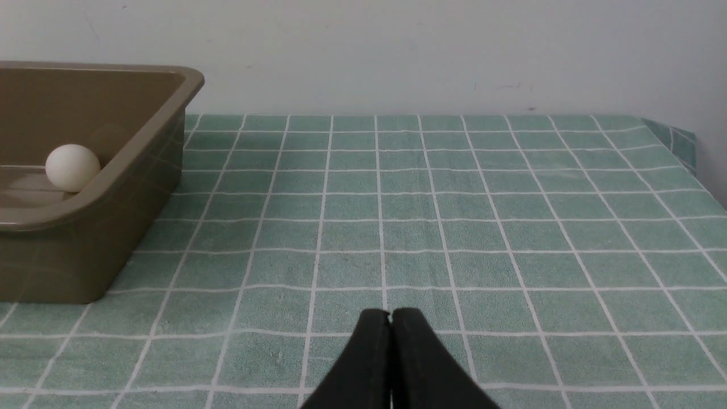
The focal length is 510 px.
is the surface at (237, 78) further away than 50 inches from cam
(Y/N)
N.
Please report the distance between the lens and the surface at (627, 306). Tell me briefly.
13.1 inches.
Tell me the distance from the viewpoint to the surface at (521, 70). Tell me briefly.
Depth: 22.0 inches.
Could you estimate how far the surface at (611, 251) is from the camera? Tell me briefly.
Looks like 14.9 inches.
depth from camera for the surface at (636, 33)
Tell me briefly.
Maybe 21.1 inches.
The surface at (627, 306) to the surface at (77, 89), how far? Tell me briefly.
About 17.9 inches, straight-line.
